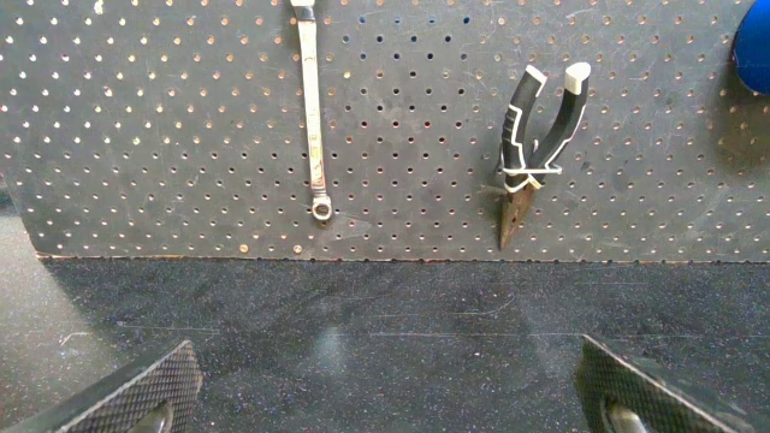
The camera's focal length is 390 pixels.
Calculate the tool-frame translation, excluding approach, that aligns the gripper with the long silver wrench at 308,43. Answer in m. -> left: 0.067 metres, up: 0.060 metres
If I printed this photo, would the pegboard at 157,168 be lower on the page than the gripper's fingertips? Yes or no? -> no
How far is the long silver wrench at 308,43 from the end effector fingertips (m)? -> 0.261 metres
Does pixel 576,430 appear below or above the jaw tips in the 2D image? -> below
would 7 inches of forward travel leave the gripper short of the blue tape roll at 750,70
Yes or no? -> yes
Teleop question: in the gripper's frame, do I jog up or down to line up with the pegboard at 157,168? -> down
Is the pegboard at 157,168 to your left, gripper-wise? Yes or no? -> yes
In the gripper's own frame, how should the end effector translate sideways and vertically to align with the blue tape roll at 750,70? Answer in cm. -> right: 26.1 centimetres, up: 4.3 centimetres
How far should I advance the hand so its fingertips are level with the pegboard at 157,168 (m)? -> 0.245 metres
